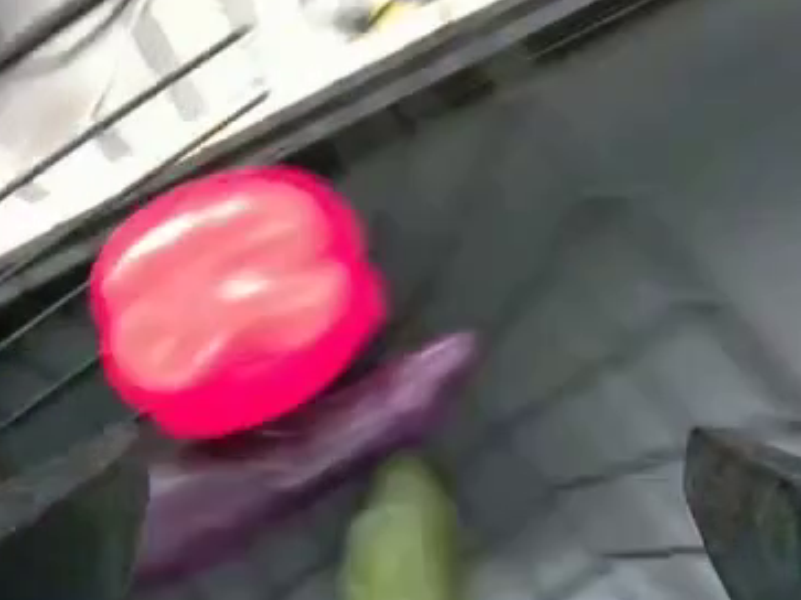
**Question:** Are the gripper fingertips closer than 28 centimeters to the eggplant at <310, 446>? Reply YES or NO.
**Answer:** YES

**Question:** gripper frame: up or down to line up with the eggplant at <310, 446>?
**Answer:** down

